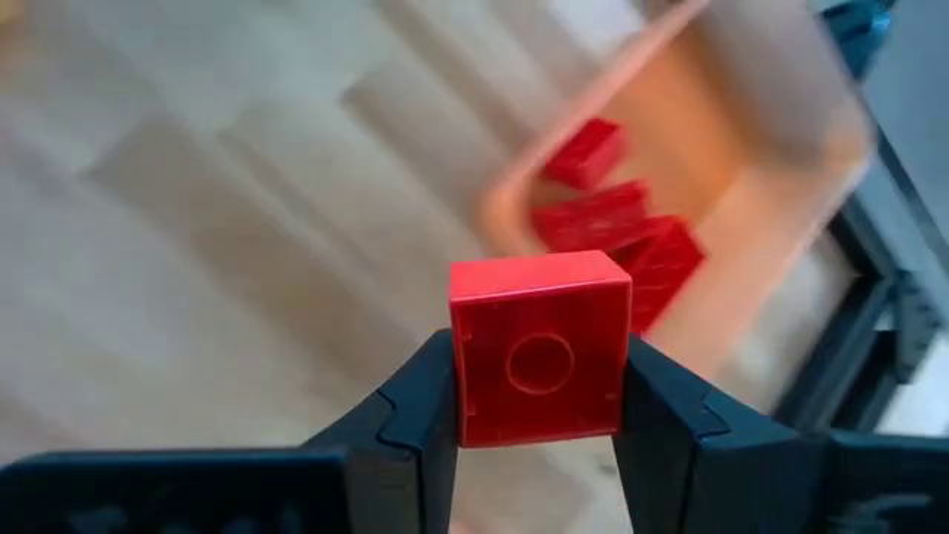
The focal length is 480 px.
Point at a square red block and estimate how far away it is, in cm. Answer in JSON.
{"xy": [590, 223], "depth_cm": 24.0}
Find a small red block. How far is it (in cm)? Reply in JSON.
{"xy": [539, 306], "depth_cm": 8.6}
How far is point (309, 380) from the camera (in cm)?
21.6
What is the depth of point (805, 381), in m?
0.332
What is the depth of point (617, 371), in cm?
8.8
